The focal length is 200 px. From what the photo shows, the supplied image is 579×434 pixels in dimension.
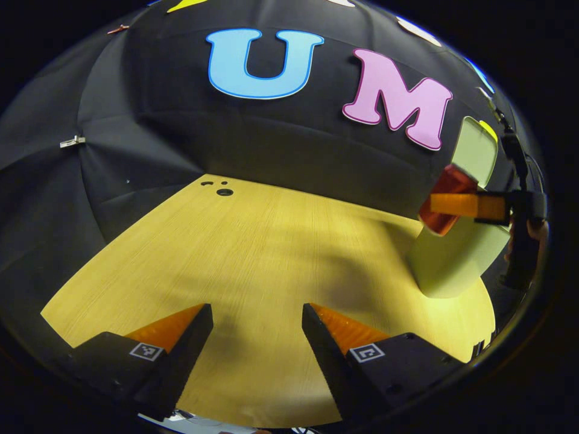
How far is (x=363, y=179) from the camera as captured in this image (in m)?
0.612

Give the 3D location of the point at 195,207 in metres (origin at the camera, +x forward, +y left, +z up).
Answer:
(0.487, 0.259, 0.031)

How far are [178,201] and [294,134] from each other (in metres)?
0.413

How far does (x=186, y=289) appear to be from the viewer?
0.855ft

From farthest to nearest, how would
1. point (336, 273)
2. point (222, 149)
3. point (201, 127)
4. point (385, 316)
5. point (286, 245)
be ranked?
1. point (222, 149)
2. point (201, 127)
3. point (286, 245)
4. point (336, 273)
5. point (385, 316)

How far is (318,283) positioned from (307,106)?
1.671ft

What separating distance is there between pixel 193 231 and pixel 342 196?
505 mm

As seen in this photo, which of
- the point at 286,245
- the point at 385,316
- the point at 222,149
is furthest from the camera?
the point at 222,149

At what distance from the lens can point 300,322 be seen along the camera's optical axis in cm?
26.4

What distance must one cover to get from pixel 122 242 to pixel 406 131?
82.7 cm

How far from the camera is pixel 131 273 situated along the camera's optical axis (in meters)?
0.244

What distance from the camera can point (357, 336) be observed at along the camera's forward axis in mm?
95

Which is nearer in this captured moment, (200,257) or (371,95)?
(200,257)

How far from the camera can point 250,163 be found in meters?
0.617

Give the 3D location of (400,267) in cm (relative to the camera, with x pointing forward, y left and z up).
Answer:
(44.1, -30.4, -14.7)

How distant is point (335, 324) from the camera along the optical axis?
0.114 metres

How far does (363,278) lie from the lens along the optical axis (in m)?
0.382

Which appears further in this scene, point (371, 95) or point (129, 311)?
point (371, 95)

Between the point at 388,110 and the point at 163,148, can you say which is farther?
the point at 163,148

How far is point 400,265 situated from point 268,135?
1.850ft

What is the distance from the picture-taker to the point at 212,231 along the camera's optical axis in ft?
1.360

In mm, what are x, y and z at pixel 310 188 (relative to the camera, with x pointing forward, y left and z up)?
(665, -74, 113)

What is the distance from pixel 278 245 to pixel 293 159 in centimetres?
32.9
